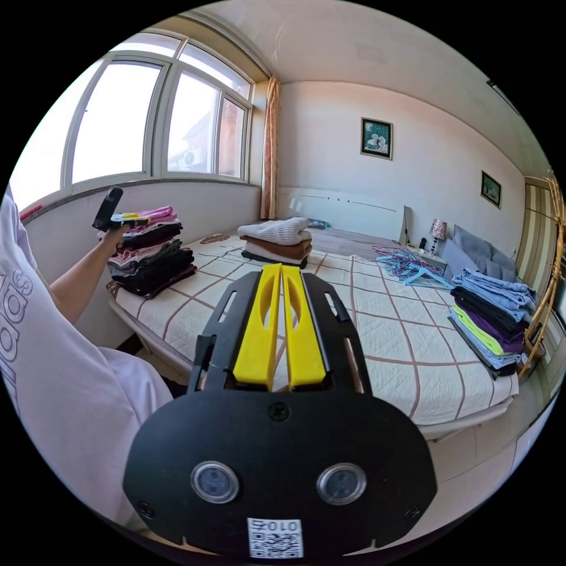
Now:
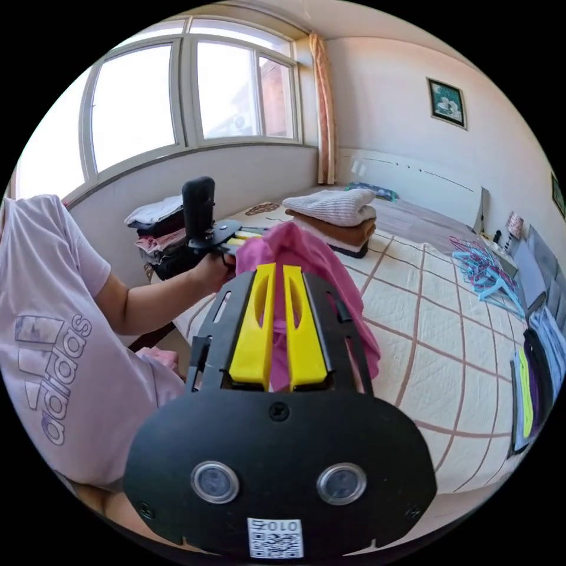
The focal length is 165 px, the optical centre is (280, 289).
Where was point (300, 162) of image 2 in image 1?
[245, 199]
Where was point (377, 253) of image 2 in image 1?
[314, 265]
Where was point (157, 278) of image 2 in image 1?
[126, 293]
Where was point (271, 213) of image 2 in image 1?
[224, 242]
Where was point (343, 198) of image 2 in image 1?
[286, 224]
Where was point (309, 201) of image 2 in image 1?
[259, 228]
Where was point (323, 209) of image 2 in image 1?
[271, 232]
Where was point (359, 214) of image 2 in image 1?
[298, 235]
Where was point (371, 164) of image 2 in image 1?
[307, 200]
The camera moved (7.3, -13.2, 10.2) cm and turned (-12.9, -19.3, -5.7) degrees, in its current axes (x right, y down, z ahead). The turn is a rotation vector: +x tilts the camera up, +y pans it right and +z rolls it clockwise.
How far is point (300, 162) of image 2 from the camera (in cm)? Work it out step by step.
In image 1: (245, 199)
Lens distortion: too large to triangulate
Depth ≈ 137.4 cm
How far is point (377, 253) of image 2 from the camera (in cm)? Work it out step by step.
In image 1: (314, 265)
Lens distortion: too large to triangulate
Depth ≈ 61.5 cm
